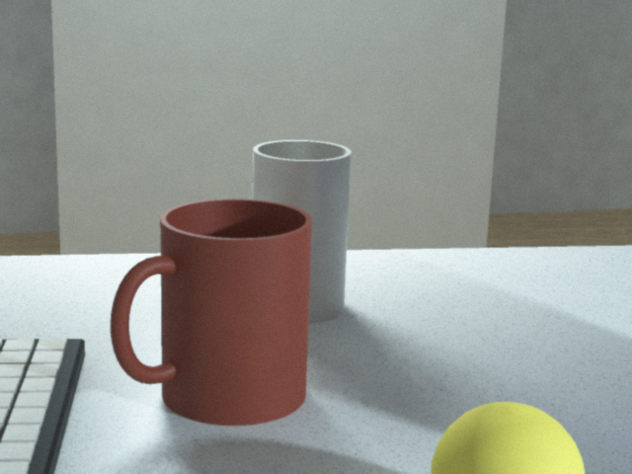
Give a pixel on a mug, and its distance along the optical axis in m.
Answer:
(225, 311), 0.572 m

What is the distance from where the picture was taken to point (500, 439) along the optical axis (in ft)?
1.49

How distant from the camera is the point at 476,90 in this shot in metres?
2.10

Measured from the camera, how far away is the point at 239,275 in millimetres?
567

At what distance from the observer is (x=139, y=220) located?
6.793 ft

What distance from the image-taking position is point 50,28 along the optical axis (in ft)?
9.81

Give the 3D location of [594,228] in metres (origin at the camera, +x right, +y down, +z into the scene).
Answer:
(0.860, -0.026, 3.375)

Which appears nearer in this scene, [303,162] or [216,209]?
[216,209]

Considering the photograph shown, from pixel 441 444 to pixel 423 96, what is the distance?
1661 mm

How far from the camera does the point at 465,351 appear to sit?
2.307 ft

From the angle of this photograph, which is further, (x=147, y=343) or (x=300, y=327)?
(x=147, y=343)

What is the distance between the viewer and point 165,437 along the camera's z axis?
0.57 meters

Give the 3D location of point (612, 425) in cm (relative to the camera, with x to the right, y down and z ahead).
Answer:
(16.5, 10.4, 60.7)

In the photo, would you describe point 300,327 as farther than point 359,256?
No

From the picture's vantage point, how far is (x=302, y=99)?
2052 mm

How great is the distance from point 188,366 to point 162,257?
0.06 meters

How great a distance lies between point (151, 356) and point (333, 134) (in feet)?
4.71

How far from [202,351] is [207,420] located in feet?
0.13
